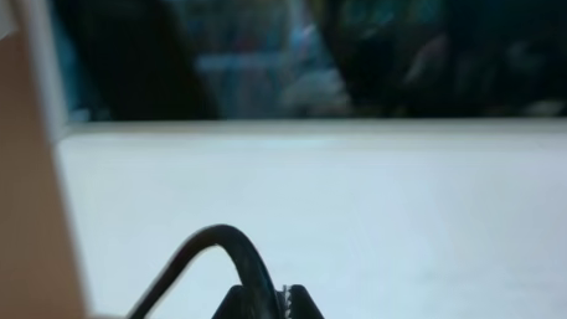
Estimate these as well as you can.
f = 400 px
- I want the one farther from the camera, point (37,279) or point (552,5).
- Point (37,279).
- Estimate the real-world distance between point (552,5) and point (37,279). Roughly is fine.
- 35 inches.
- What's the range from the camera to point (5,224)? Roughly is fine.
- 24 inches.
